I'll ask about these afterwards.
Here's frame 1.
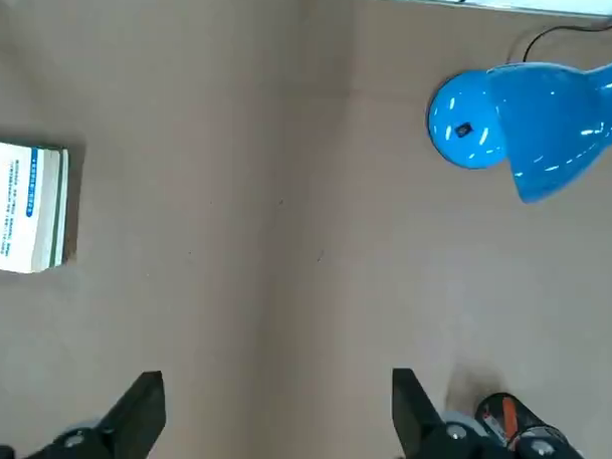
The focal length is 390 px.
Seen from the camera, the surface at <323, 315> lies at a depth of 58.7 cm.
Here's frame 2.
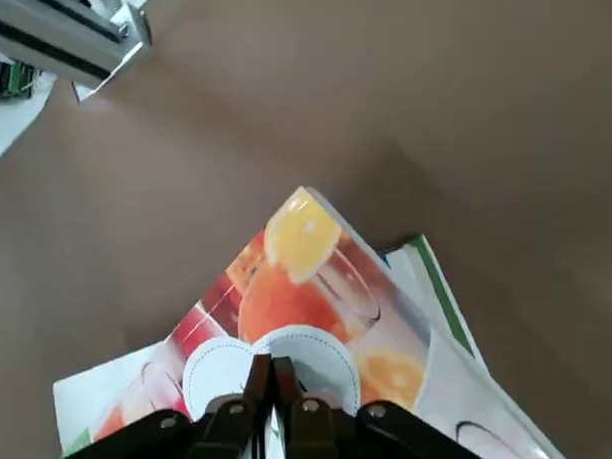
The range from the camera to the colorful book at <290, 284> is 15.8 cm.
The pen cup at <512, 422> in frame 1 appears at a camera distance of 55.1 cm.
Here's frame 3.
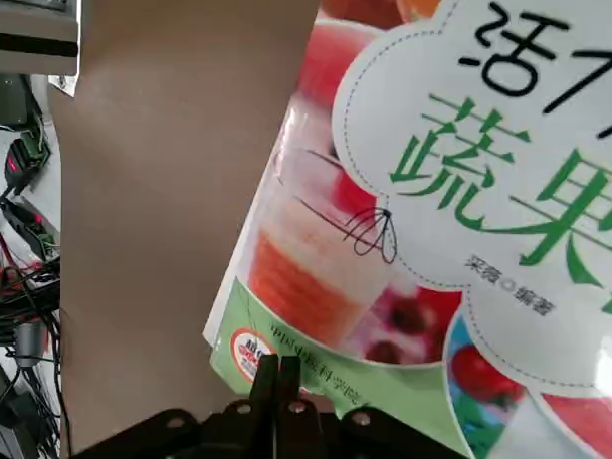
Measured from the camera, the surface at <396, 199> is 12.1 cm away.
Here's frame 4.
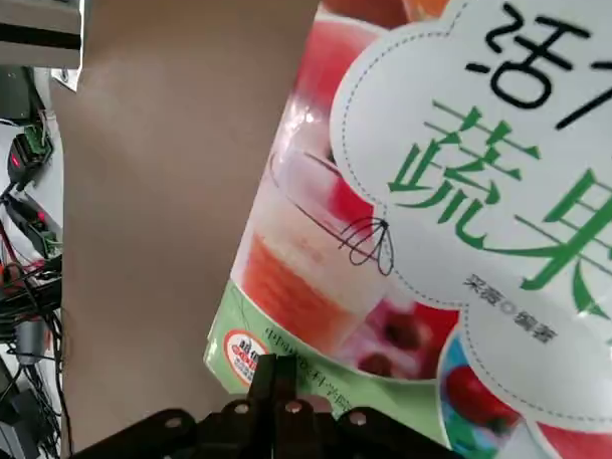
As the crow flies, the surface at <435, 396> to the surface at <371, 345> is 2.5 cm.
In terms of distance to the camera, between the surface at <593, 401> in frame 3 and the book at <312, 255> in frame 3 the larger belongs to the book at <312, 255> in frame 3.
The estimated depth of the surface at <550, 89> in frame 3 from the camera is 9.5 cm.
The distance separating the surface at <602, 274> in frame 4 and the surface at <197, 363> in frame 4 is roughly 27.0 cm.
